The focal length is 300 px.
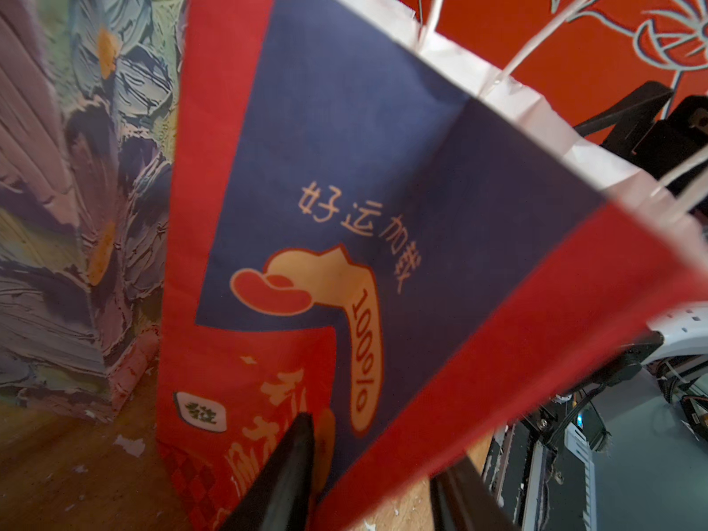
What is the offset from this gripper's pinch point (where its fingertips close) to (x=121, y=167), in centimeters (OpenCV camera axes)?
(-10.6, -8.8, 3.7)

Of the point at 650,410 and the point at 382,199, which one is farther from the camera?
the point at 650,410

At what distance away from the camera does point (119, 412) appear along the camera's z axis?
0.721 feet

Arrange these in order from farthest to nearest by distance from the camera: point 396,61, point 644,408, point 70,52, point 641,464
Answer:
point 644,408 → point 641,464 → point 70,52 → point 396,61

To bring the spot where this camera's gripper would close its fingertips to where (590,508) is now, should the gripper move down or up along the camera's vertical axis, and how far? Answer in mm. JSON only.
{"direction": "down", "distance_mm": 205}

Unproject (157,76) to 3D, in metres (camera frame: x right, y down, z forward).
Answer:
(-0.089, -0.081, 0.137)

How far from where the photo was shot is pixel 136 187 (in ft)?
0.500

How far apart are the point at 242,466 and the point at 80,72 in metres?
0.159

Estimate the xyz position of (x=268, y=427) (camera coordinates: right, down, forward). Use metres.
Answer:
(-0.035, 0.062, 0.126)

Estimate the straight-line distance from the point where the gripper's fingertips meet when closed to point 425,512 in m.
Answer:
0.227

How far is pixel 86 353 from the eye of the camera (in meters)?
0.159

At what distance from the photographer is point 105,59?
108 mm

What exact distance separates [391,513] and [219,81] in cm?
29.7

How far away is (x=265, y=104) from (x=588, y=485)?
49.2 centimetres

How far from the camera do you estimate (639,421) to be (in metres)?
0.467

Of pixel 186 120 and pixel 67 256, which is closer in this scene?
pixel 186 120

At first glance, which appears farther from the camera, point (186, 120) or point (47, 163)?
point (47, 163)

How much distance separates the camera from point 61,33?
7.8 cm

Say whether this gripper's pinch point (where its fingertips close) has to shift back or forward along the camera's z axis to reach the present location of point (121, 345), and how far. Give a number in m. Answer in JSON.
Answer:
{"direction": "forward", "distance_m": 0.078}

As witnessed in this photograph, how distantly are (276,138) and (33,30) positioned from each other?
2.41 inches

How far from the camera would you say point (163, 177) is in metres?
0.172

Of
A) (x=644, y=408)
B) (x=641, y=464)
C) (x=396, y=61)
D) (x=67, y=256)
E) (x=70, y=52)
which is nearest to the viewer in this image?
(x=396, y=61)

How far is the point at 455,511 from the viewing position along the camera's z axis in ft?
0.201

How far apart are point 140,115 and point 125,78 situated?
17mm

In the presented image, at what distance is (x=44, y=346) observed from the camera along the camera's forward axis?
0.157m

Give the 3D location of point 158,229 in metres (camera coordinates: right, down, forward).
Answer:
(-0.117, -0.020, 0.184)

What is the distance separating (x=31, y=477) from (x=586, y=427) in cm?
57.0
